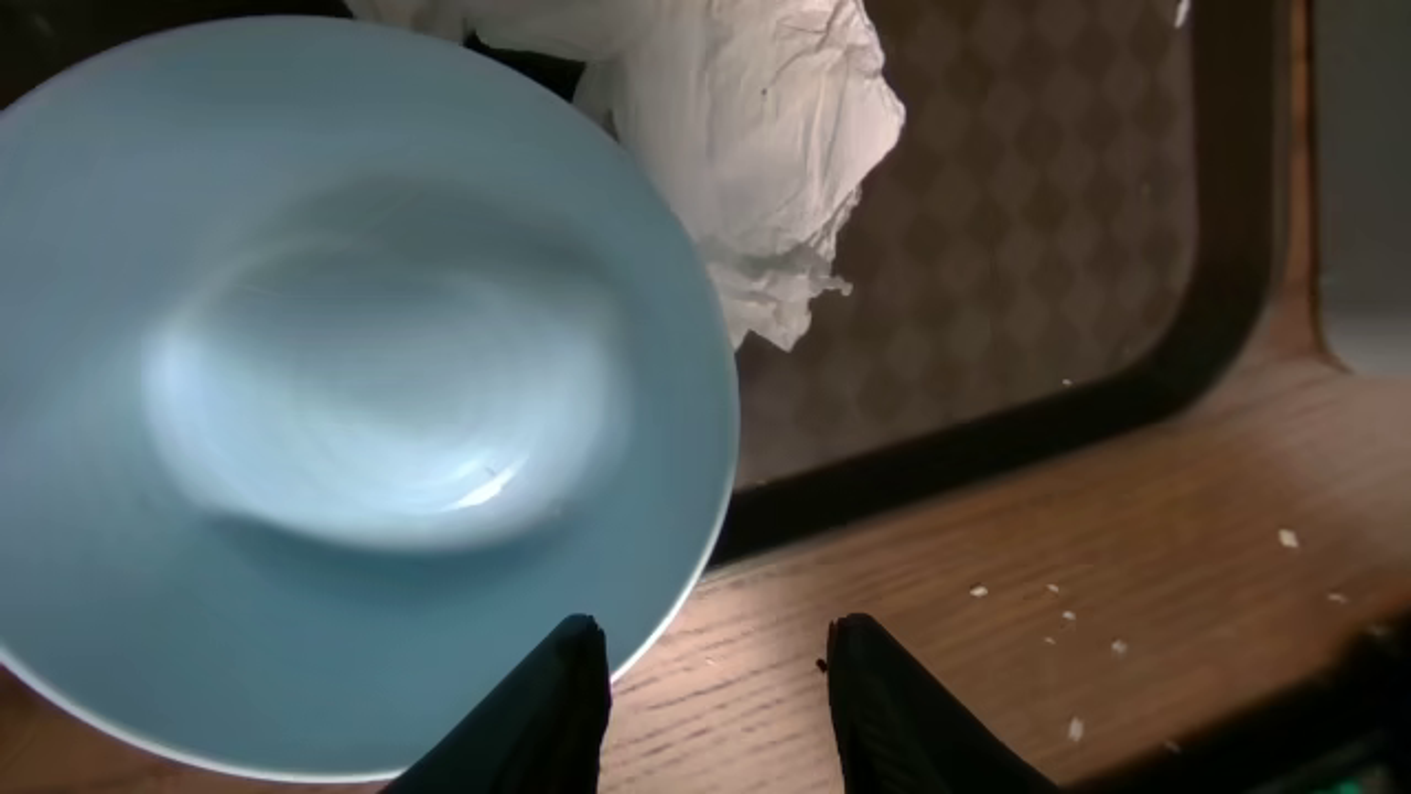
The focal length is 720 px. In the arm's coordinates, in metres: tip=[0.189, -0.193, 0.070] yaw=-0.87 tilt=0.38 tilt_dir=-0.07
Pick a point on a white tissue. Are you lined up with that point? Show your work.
White tissue: at (733, 87)
Spot straight below the gripper: (641, 525)
Offset right in the image ≈ 0.017 m
Offset up in the image ≈ 0.082 m
Image right, in the arm's axes = (cos(yaw), sin(yaw)) = (cos(-0.87), sin(-0.87)) = (0.645, -0.764)
Image up, in the arm's axes = (-sin(yaw), cos(yaw)) = (0.764, 0.645)
Move = offset right × image right + offset up × image up = 0.017 × (0.645, -0.764) + 0.082 × (0.764, 0.645) = (0.074, 0.040) m
Goal = tip + move = (0.189, -0.193) + (0.074, 0.040) = (0.263, -0.153) m
Length of the move = √(0.074² + 0.040²) = 0.084 m
Lined up (within 0.02 m)? 0.084 ≥ 0.02, so no
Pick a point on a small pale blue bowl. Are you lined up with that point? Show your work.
Small pale blue bowl: at (369, 415)
Spot straight below the gripper: (641, 525)
Offset right in the image ≈ -0.052 m
Offset up in the image ≈ 0.019 m
Image right, in the arm's axes = (cos(yaw), sin(yaw)) = (cos(-0.87), sin(-0.87)) = (0.645, -0.764)
Image up, in the arm's axes = (-sin(yaw), cos(yaw)) = (0.764, 0.645)
Move = offset right × image right + offset up × image up = -0.052 × (0.645, -0.764) + 0.019 × (0.764, 0.645) = (-0.019, 0.052) m
Goal = tip + move = (0.189, -0.193) + (-0.019, 0.052) = (0.170, -0.141) m
Length of the move = √((-0.019)² + 0.052²) = 0.055 m
Lined up (within 0.02 m)? 0.055 ≥ 0.02, so no
